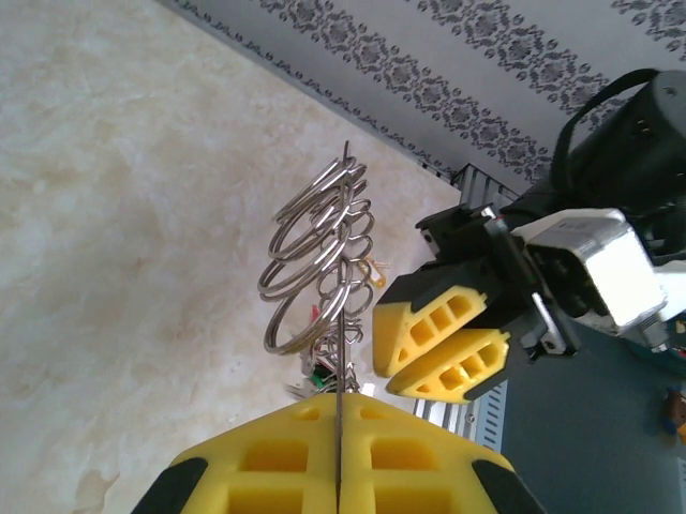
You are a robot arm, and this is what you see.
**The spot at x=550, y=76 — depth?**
Approximately 611 mm.

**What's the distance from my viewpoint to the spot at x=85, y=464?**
Estimated at 358 mm.

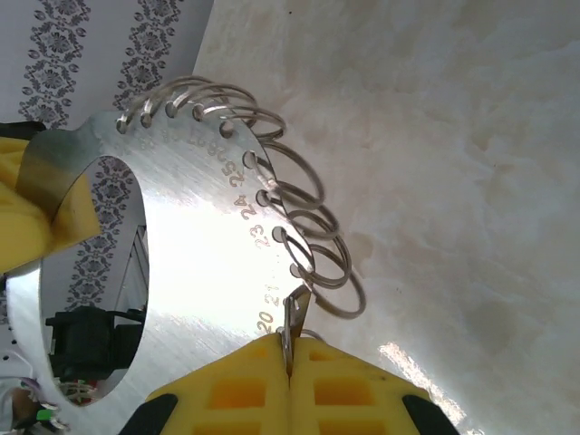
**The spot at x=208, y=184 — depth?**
Approximately 115 mm.

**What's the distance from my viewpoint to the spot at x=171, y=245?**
Estimated at 125 mm.

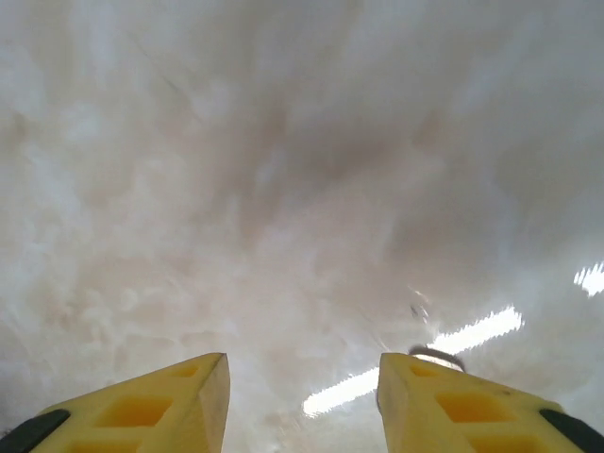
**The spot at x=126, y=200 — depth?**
Approximately 151 mm.

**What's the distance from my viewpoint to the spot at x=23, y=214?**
Estimated at 172 mm.

